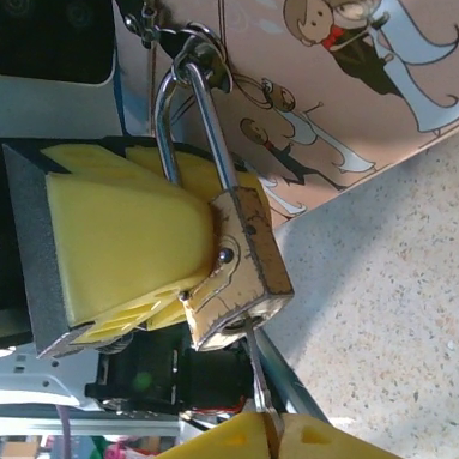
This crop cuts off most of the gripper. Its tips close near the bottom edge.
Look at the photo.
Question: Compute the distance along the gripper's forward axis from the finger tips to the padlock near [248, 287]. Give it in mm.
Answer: About 11 millimeters.

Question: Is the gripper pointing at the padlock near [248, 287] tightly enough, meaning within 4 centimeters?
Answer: Yes.

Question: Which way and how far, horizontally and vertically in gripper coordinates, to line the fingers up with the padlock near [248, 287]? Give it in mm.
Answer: 5 millimeters to the left, 29 millimeters up.

